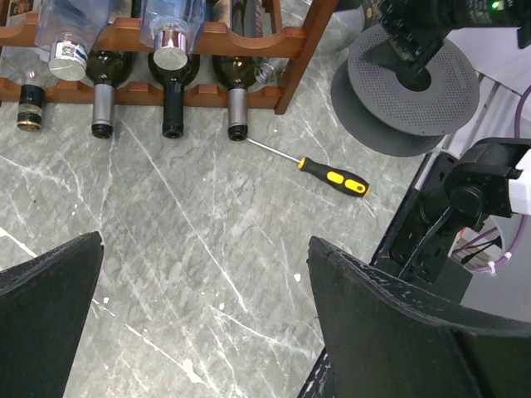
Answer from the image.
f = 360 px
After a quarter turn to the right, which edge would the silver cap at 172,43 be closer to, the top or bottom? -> Top
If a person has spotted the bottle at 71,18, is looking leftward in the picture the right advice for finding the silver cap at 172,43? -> No
